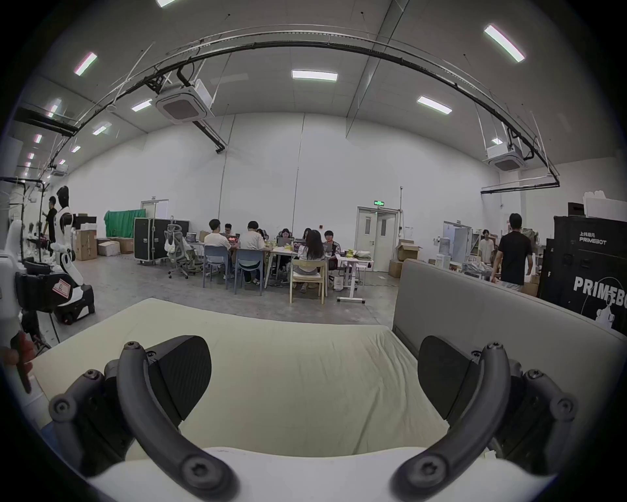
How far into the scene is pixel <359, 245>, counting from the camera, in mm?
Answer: It's about 6176 millimetres away.
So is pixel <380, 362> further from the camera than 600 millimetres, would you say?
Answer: yep
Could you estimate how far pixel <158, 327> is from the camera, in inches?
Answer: About 32.5 inches from the camera.
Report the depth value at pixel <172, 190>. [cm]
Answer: Pixel <172, 190> sits about 552.7 centimetres away.
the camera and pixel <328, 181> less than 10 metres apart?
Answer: yep
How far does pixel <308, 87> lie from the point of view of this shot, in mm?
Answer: Around 4071 millimetres.
